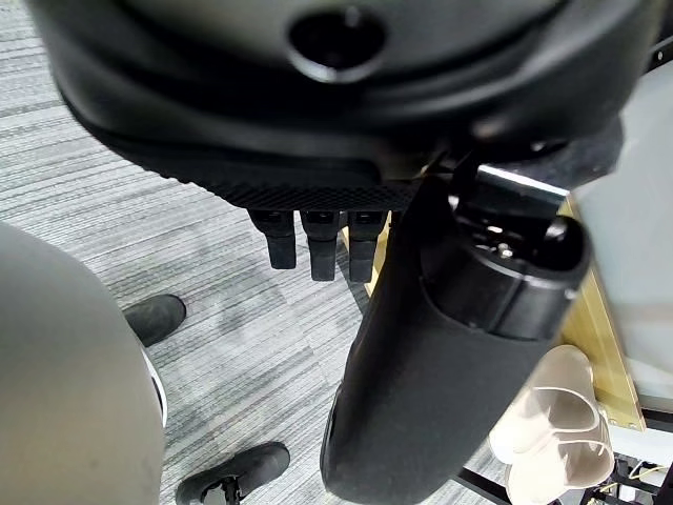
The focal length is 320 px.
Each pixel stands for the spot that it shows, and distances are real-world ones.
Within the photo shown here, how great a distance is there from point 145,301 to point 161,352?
0.09 metres

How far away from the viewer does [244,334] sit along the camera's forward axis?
59.6 cm

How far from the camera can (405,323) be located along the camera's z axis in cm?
6.1

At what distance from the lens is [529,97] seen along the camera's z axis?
0.157ft

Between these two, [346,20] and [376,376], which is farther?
[376,376]

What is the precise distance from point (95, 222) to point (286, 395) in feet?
1.46

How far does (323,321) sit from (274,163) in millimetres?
630

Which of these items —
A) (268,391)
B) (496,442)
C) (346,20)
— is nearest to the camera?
(346,20)

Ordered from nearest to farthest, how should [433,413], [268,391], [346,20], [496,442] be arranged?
1. [346,20]
2. [433,413]
3. [496,442]
4. [268,391]

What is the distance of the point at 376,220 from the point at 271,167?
7.5cm

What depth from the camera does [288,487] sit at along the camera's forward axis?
606mm

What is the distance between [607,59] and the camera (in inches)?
1.77

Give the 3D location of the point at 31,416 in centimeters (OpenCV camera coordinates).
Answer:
(-12.2, 5.7, 11.9)

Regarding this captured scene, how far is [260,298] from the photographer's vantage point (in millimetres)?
614

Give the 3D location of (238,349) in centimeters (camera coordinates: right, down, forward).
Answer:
(-21.1, 15.7, 58.8)

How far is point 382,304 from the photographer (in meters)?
0.07

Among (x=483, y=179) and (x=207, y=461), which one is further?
(x=207, y=461)

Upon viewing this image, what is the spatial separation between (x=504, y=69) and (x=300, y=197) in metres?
0.05

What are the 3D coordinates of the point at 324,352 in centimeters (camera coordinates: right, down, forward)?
(-5.9, 18.4, 66.5)

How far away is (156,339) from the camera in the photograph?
52.0 cm

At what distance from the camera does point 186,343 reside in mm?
551

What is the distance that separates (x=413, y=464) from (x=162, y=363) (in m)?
0.58

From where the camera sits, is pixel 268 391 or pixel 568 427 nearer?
pixel 568 427
